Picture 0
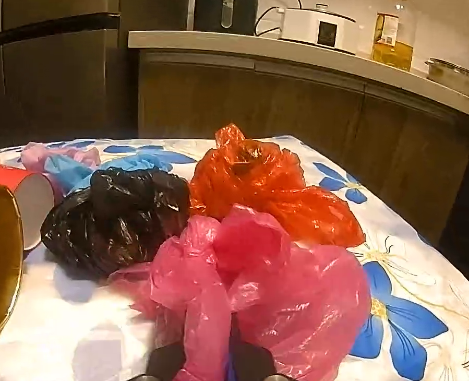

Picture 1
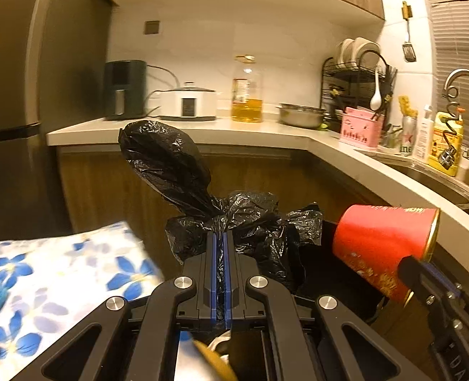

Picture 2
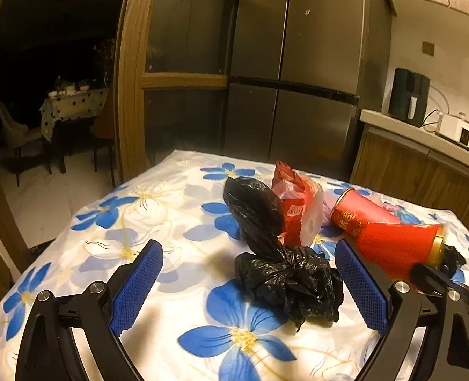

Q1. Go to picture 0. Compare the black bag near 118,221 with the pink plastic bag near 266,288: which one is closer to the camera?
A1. pink plastic bag

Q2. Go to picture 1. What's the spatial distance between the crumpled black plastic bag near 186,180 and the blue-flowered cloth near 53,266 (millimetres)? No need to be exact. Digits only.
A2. 343

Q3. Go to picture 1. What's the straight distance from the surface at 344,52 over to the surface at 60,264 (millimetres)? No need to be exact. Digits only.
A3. 1366

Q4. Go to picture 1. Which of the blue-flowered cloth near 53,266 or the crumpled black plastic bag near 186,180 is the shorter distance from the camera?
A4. crumpled black plastic bag

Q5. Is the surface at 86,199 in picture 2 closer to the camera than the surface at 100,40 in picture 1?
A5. no

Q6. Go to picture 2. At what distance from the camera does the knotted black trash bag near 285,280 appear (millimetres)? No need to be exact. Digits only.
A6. 155

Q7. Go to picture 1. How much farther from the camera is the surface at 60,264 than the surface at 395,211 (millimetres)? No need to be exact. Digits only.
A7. 142

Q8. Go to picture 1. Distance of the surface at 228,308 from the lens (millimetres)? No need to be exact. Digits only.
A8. 69

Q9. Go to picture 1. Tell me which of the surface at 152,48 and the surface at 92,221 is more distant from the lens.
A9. surface at 152,48

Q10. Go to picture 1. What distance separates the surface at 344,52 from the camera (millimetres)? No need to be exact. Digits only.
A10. 888

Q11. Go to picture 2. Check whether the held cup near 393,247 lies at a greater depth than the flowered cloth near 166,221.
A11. no

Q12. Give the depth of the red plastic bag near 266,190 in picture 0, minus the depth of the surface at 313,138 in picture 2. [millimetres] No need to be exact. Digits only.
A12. -637

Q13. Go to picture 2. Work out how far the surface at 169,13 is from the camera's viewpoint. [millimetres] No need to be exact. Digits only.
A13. 769

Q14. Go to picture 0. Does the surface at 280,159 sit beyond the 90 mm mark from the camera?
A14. yes

